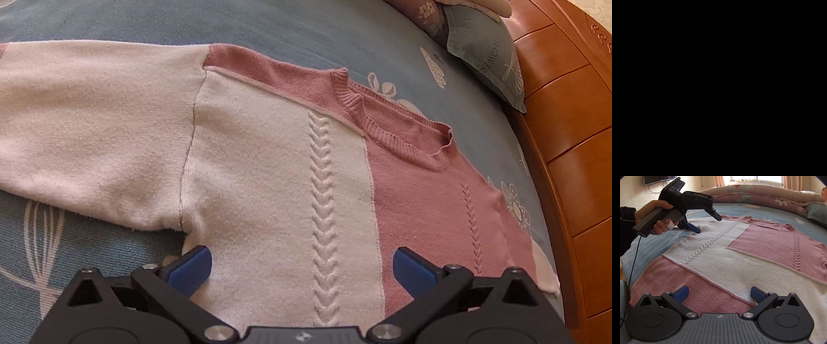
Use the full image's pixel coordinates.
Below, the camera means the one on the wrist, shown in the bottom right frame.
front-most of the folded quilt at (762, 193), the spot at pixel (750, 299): spot at pixel (750, 299)
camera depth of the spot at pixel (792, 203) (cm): 53.2
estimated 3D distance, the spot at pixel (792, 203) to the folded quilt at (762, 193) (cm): 29.0
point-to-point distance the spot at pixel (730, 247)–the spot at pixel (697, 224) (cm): 24.0
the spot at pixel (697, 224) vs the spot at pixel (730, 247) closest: spot at pixel (730, 247)
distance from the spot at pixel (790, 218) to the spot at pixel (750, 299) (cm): 59.0
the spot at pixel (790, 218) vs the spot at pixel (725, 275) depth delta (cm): 25.2
